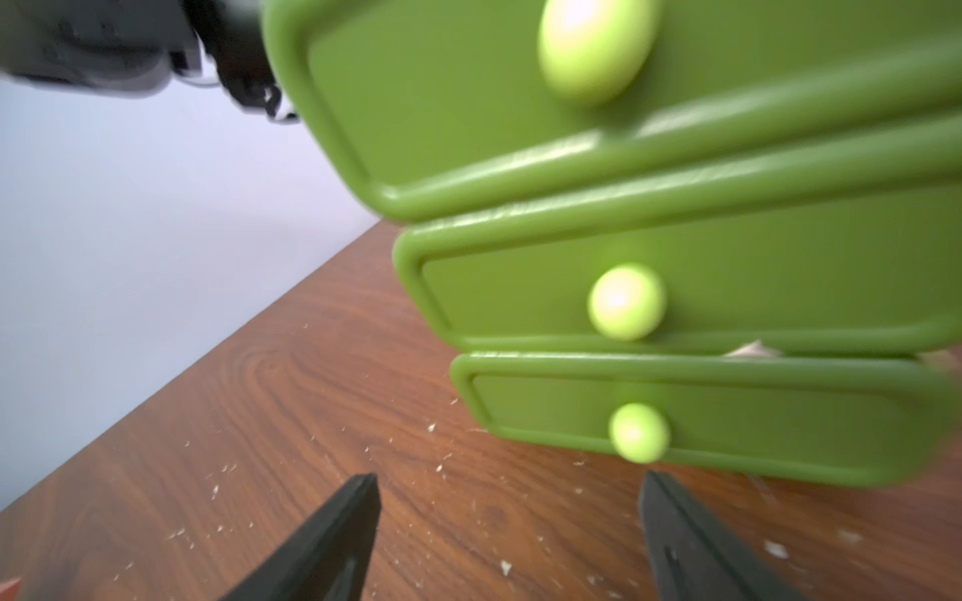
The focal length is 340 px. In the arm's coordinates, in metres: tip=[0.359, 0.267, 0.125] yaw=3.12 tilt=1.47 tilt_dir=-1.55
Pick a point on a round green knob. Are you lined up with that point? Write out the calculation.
Round green knob: at (596, 36)
Going straight down, the gripper lands: below the picture
Offset right in the picture ≈ 0.054 m
Offset up in the picture ≈ 0.033 m
Picture right, in the arm's axes = (cos(yaw), sin(yaw)) = (cos(3.12), sin(3.12)) = (-1.000, 0.022)
Picture up, in the arm's axes = (-sin(yaw), cos(yaw)) = (-0.022, -1.000)
Move = offset right × picture right + offset up × picture up = 0.054 × (-1.000, 0.022) + 0.033 × (-0.022, -1.000) = (-0.055, -0.032) m
Target = tip + move = (0.359, 0.267) + (-0.055, -0.032) = (0.304, 0.235) m
Length of the move = √((-0.055)² + (-0.032)²) = 0.064 m
Lined up (within 0.02 m)? 0.064 ≥ 0.02, so no
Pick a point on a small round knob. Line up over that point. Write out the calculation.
Small round knob: at (626, 299)
Going straight down, the gripper lands: below the picture
Offset right in the picture ≈ 0.052 m
Offset up in the picture ≈ 0.033 m
Picture right, in the arm's axes = (cos(yaw), sin(yaw)) = (cos(3.12), sin(3.12)) = (-1.000, 0.022)
Picture up, in the arm's axes = (-sin(yaw), cos(yaw)) = (-0.022, -1.000)
Move = offset right × picture right + offset up × picture up = 0.052 × (-1.000, 0.022) + 0.033 × (-0.022, -1.000) = (-0.053, -0.032) m
Target = tip + move = (0.359, 0.267) + (-0.053, -0.032) = (0.306, 0.235) m
Length of the move = √((-0.053)² + (-0.032)²) = 0.062 m
Lined up already (within 0.02 m)? 0.062 ≥ 0.02, so no
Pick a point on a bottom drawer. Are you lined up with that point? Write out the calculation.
Bottom drawer: at (847, 422)
Going straight down, the gripper lands: below the picture
Offset right in the picture ≈ 0.115 m
Offset up in the picture ≈ 0.023 m
Picture right, in the arm's axes = (cos(yaw), sin(yaw)) = (cos(3.12), sin(3.12)) = (-1.000, 0.022)
Picture up, in the arm's axes = (-sin(yaw), cos(yaw)) = (-0.022, -1.000)
Move = offset right × picture right + offset up × picture up = 0.115 × (-1.000, 0.022) + 0.023 × (-0.022, -1.000) = (-0.116, -0.020) m
Target = tip + move = (0.359, 0.267) + (-0.116, -0.020) = (0.243, 0.247) m
Length of the move = √((-0.116)² + (-0.020)²) = 0.118 m
Lined up (within 0.02 m)? 0.118 ≥ 0.02, so no
